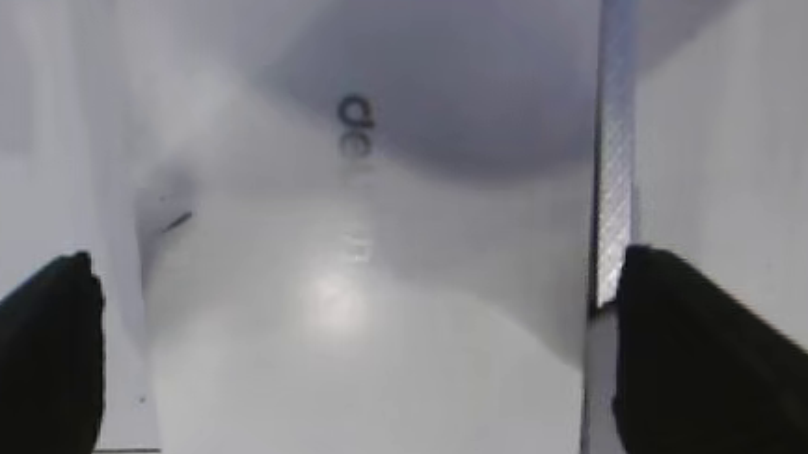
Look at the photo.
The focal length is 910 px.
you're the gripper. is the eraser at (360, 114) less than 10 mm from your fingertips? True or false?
False
